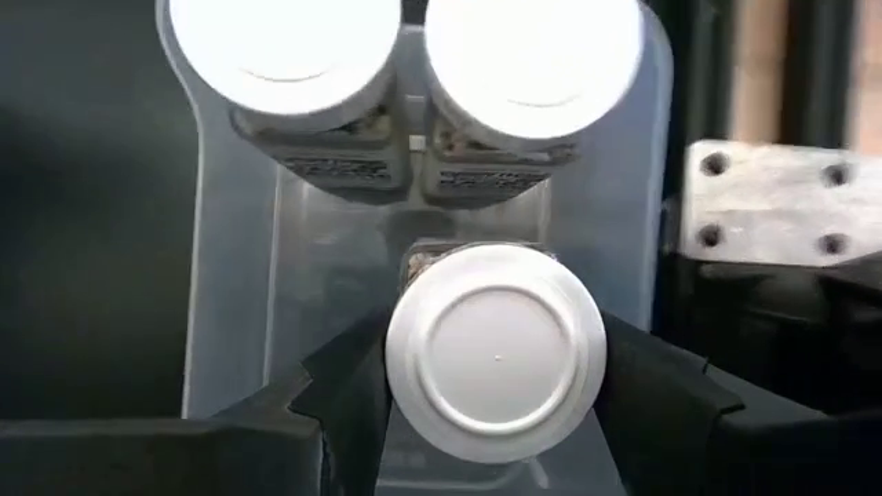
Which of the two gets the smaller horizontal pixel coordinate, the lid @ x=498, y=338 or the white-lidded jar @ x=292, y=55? The white-lidded jar
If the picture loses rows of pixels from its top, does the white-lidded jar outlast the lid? No
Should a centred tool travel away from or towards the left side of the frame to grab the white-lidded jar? Towards
